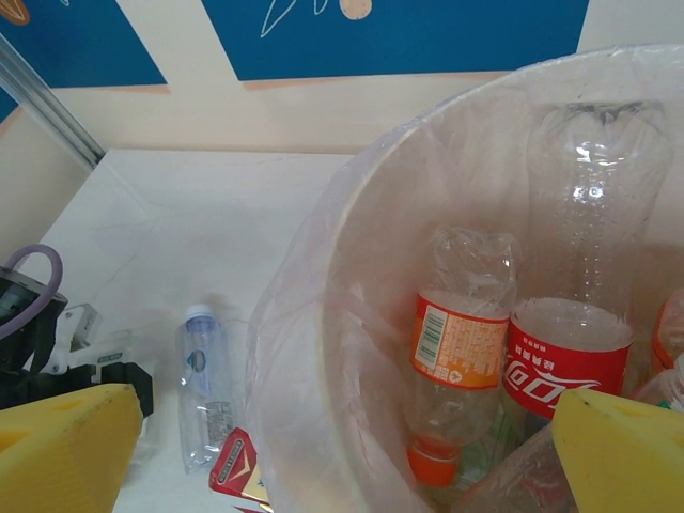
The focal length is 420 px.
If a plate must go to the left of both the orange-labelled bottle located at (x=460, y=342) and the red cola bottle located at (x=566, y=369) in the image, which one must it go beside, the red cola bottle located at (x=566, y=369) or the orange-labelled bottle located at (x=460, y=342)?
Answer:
the orange-labelled bottle
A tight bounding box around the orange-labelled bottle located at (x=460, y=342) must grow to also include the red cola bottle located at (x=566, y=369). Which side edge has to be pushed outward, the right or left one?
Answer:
right
